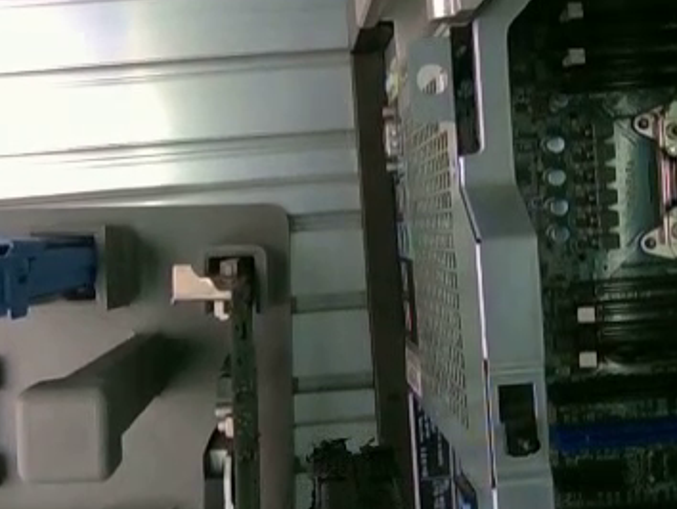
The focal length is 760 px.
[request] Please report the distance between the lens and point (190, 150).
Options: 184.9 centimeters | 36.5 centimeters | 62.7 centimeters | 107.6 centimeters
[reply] 36.5 centimeters
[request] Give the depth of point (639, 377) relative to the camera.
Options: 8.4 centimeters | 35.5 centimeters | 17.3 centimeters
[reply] 35.5 centimeters
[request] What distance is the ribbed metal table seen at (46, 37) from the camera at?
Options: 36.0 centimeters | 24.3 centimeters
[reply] 36.0 centimeters
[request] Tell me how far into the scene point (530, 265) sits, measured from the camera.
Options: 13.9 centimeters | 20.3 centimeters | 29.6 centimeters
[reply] 20.3 centimeters
